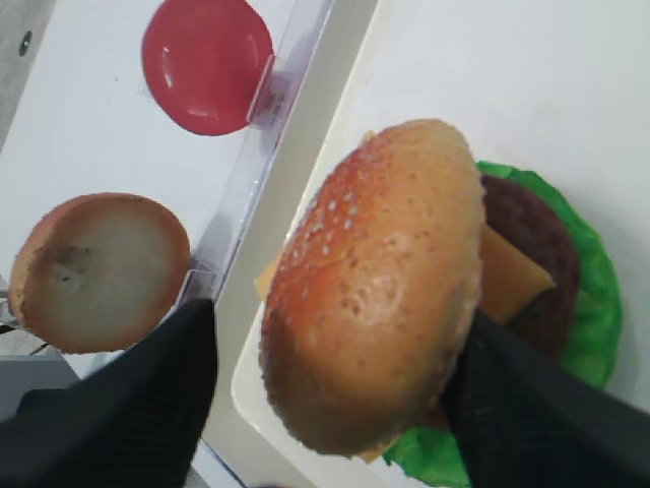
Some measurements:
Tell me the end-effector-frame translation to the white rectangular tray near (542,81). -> Right by 3.6 inches / up by 1.9 inches / forward by 4.4 inches
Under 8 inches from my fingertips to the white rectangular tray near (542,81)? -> Yes
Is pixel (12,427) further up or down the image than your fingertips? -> Down
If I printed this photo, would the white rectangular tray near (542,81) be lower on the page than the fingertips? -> No
